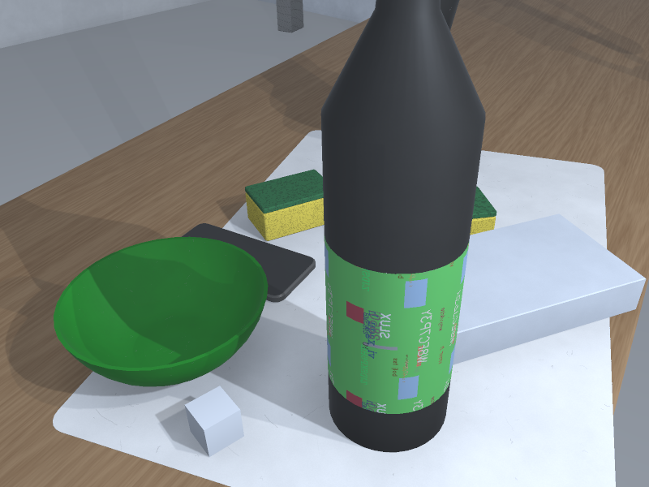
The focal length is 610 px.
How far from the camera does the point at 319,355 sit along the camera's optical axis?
504 millimetres

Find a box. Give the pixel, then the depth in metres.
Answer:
(538, 285), 0.518 metres

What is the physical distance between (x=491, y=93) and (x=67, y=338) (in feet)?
2.51

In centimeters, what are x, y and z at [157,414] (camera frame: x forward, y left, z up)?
(45.7, 12.5, -12.8)

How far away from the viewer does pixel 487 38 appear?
4.052ft

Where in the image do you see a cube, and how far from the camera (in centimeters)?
(214, 420), 41.6 centimeters

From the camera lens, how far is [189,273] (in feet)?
1.82

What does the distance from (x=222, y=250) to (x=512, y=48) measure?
2.846 ft

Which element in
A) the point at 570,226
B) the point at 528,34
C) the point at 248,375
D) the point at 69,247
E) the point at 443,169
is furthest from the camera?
the point at 528,34

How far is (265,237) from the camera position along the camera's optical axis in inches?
25.24

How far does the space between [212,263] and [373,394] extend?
8.64 inches

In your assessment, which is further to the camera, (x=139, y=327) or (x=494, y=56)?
(x=494, y=56)

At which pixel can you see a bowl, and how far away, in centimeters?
(161, 310), 54.7 centimeters

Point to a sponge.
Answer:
(286, 204)

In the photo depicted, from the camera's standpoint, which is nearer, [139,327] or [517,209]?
[139,327]

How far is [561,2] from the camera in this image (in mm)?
1463

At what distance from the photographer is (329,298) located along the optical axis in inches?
15.14

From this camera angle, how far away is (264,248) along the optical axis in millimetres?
620

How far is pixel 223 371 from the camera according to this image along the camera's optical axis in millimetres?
492

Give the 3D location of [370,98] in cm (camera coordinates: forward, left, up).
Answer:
(29.7, -2.2, 7.0)

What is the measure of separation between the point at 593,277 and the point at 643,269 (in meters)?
0.10
